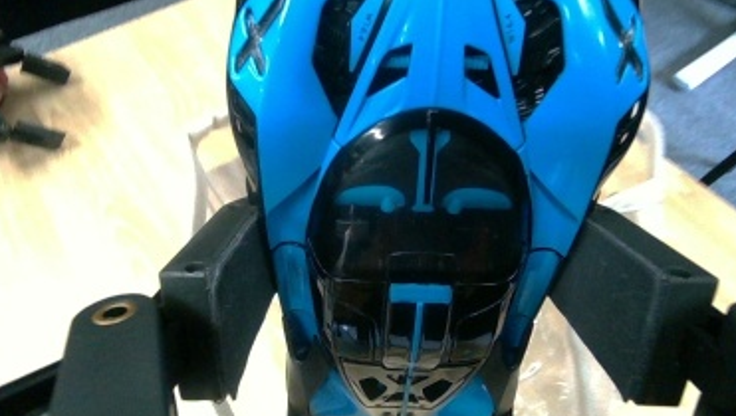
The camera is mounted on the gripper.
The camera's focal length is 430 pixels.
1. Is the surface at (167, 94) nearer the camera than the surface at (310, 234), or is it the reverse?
surface at (310, 234)
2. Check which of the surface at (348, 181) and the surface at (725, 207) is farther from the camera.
surface at (725, 207)
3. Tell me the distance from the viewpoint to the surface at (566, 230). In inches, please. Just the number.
3.2
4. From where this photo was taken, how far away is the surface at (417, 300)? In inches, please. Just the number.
3.2
